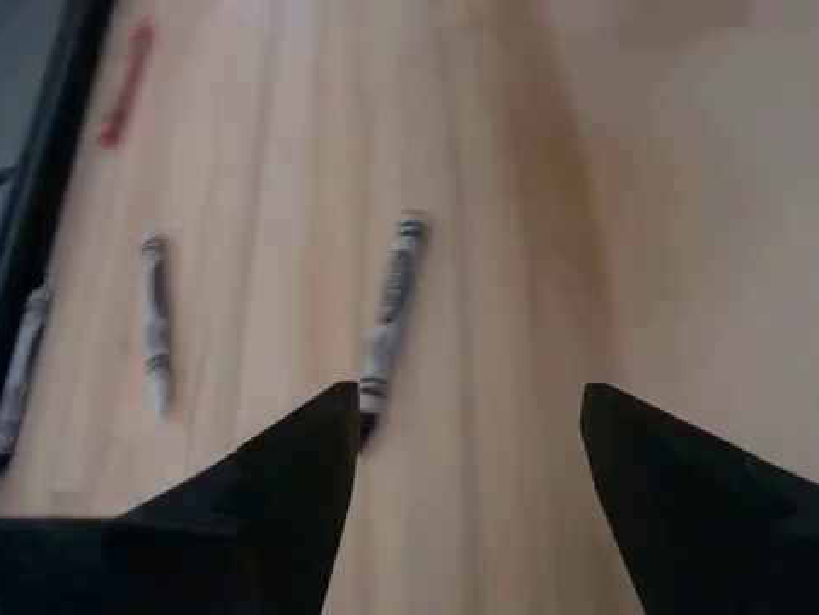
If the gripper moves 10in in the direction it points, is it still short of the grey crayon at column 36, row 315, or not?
No
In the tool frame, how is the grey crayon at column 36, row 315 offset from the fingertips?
20cm to the left, 4cm down, 15cm forward.
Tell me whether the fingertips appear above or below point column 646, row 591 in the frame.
Above.
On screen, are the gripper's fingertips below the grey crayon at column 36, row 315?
Yes.
